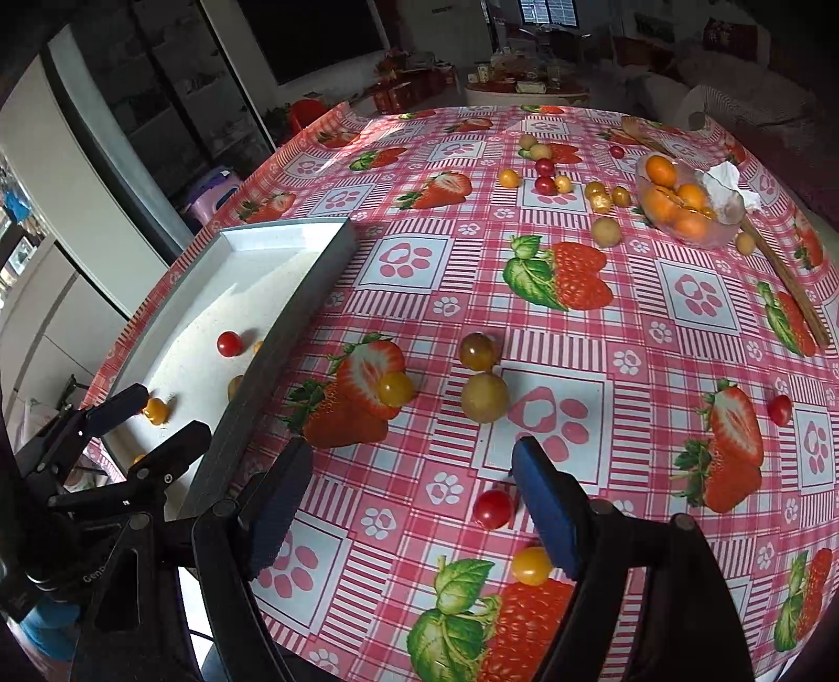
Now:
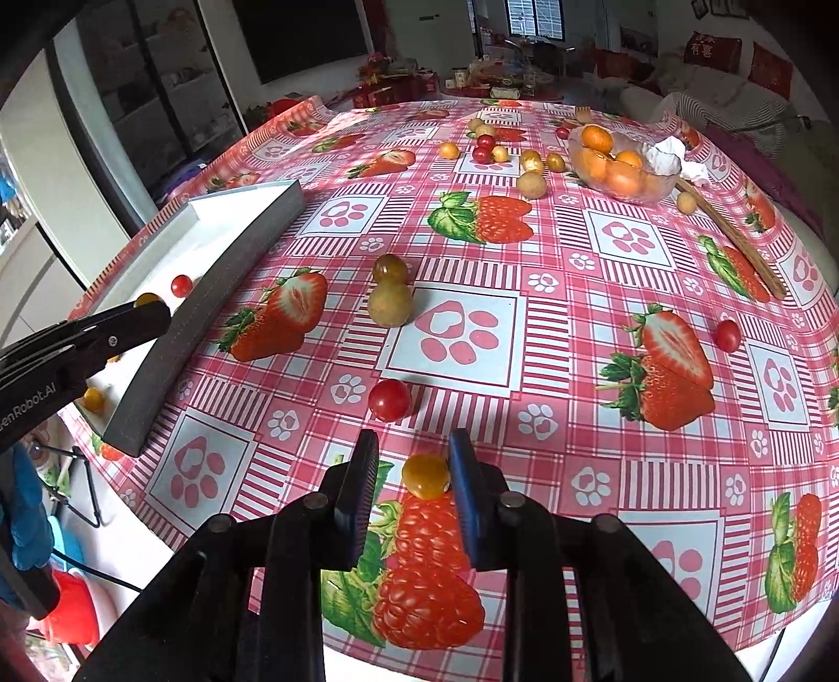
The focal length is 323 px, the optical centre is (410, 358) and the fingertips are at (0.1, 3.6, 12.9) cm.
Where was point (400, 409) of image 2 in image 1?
[505, 519]
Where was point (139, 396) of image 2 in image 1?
[208, 480]
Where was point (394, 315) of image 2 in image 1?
[490, 410]
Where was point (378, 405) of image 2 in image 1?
[484, 517]
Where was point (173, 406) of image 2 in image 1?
[242, 487]
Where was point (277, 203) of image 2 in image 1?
[331, 247]
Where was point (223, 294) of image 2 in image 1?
[281, 360]
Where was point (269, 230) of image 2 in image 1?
[324, 280]
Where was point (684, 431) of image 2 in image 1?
[734, 511]
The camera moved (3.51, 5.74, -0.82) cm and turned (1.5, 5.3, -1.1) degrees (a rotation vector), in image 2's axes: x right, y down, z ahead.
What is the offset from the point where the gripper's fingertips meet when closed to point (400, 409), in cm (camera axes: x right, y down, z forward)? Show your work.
In image 1: (505, 519)
Lens distortion: too large to triangulate
Depth ≈ 14.3 cm
Right of the camera = (x − centre x) × depth ÷ focal length = (400 − 410) × 14.3 ÷ 323 = -0.4 cm
Down from the camera = (y − centre y) × depth ÷ focal length = (409 − 358) × 14.3 ÷ 323 = 2.3 cm
Offset = (right, down, depth) − fingertips = (-0.4, 2.3, 14.3) − (0.1, 3.6, 12.9) = (-0.5, -1.3, 1.4) cm
Is that point where the fingertips would close? no
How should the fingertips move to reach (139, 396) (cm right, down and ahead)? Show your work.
In image 1: (208, 480)
Lens distortion: too large to triangulate
Depth ≈ 16.1 cm
Right of the camera ≈ -18.5 cm
Down from the camera ≈ 2.6 cm
Offset = (right, down, depth) − fingertips = (-18.5, 2.6, 16.1) − (0.1, 3.6, 12.9) = (-18.6, -1.0, 3.2) cm
Is that point where the fingertips would close? no
